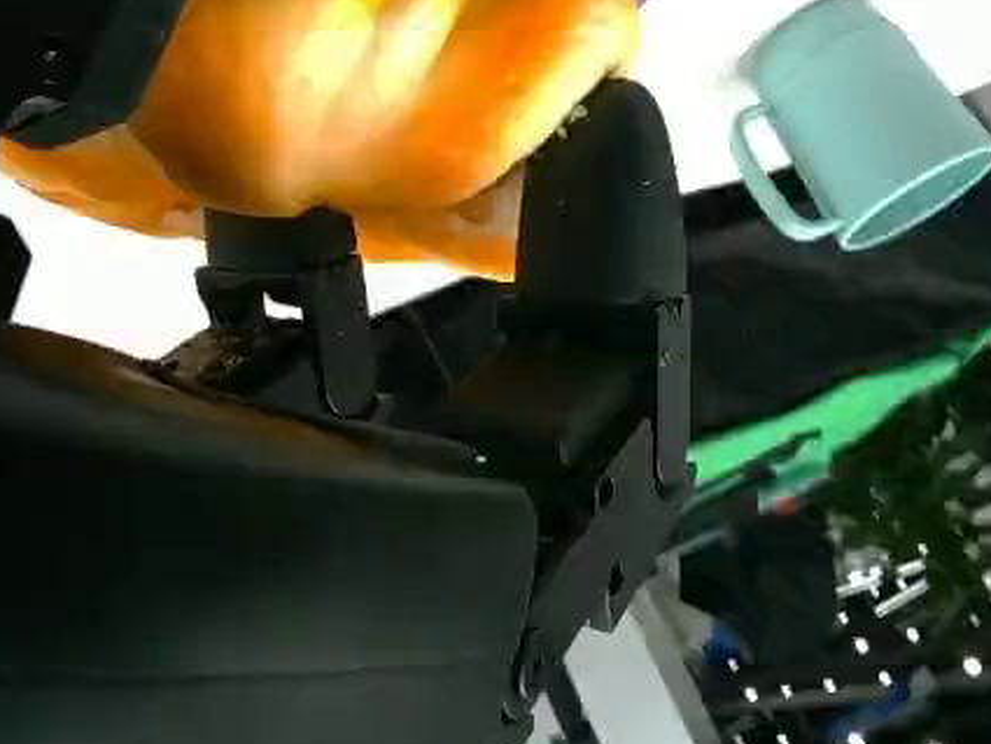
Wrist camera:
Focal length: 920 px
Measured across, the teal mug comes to 9.0 cm.
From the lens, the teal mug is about 37.1 cm away.
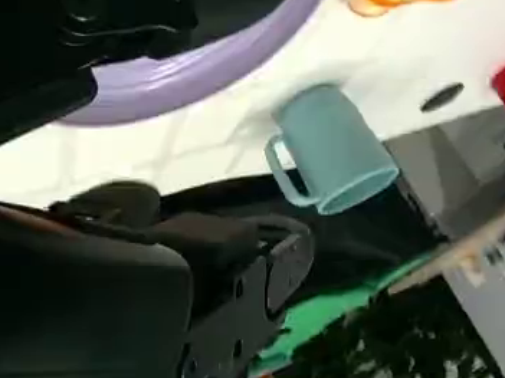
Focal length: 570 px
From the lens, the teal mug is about 46.0 cm away.
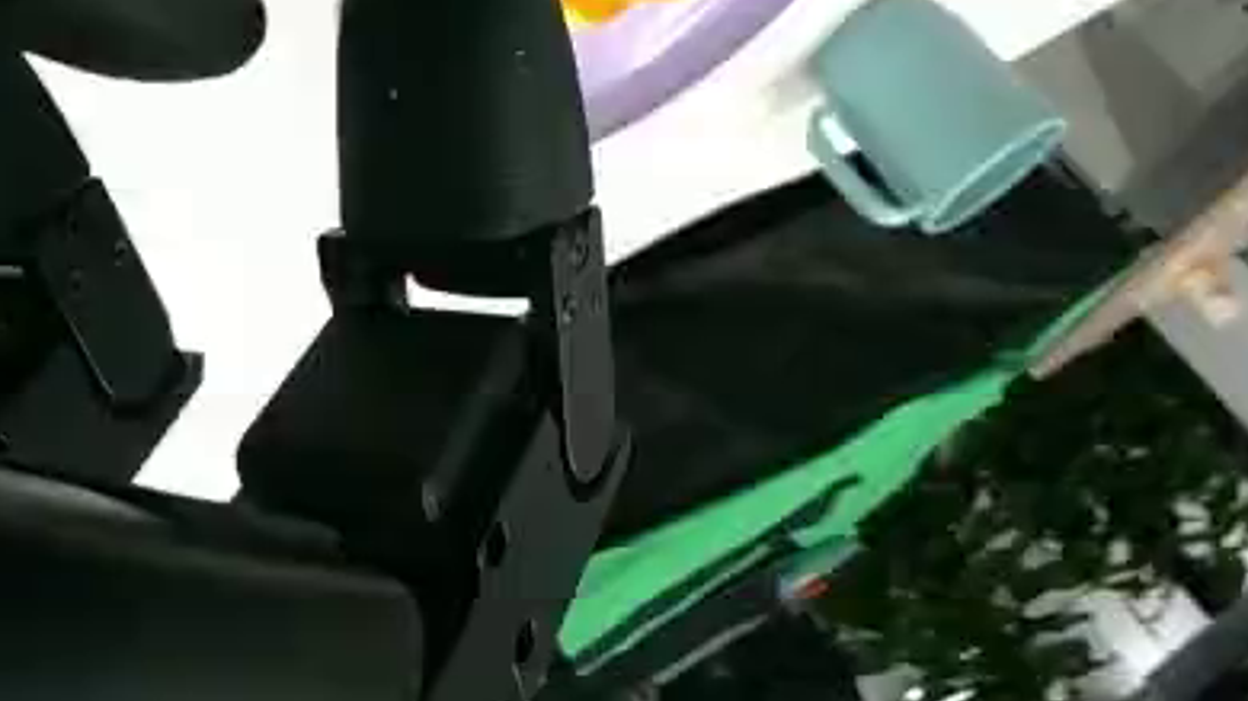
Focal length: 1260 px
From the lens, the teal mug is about 55.2 cm away.
